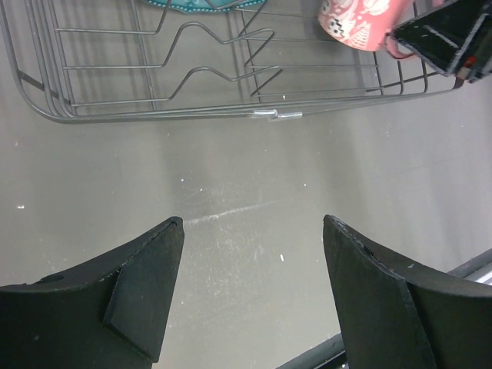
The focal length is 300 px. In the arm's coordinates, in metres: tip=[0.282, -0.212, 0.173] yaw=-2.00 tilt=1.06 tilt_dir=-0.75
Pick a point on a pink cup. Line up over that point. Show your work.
Pink cup: pixel (361, 23)
Spot straight below the gripper: (175, 220)
Gap right in the picture ~ 0.167 m
Gap up in the picture ~ 0.202 m
Picture right, in the arm's axes = (cos(yaw), sin(yaw)) = (cos(-2.00), sin(-2.00)) = (-0.416, -0.909)
Picture up, in the arm's axes = (-sin(yaw), cos(yaw)) = (0.909, -0.416)
Move = gap right * picture right + gap up * picture up = 0.167 * (-0.416, -0.909) + 0.202 * (0.909, -0.416) = (0.114, -0.236) m
Goal = tip + move = (0.282, -0.212) + (0.114, -0.236) = (0.396, -0.448) m
Length of the move = sqrt(0.114**2 + (-0.236)**2) = 0.262 m
Lined up before moving (within 0.02 m)? 0.262 >= 0.02, so no
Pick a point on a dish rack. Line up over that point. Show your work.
Dish rack: pixel (91, 61)
Spot straight below the gripper: (175, 220)
Gap right in the picture ~ -0.078 m
Gap up in the picture ~ 0.138 m
Picture right, in the arm's axes = (cos(yaw), sin(yaw)) = (cos(-2.00), sin(-2.00)) = (-0.416, -0.909)
Picture up, in the arm's axes = (-sin(yaw), cos(yaw)) = (0.909, -0.416)
Move = gap right * picture right + gap up * picture up = -0.078 * (-0.416, -0.909) + 0.138 * (0.909, -0.416) = (0.158, 0.013) m
Goal = tip + move = (0.282, -0.212) + (0.158, 0.013) = (0.440, -0.199) m
Length of the move = sqrt(0.158**2 + 0.013**2) = 0.159 m
Lined up before moving (within 0.02 m)? 0.159 >= 0.02, so no
